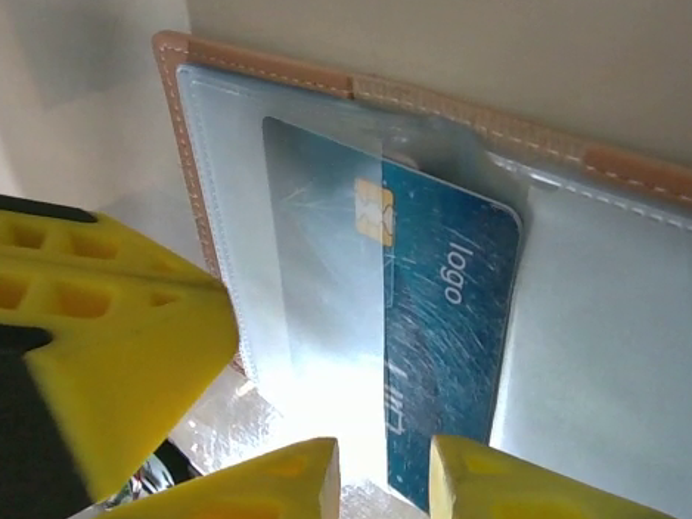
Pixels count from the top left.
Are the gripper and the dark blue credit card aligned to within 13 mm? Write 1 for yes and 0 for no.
0
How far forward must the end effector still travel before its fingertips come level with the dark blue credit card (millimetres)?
about 36 mm
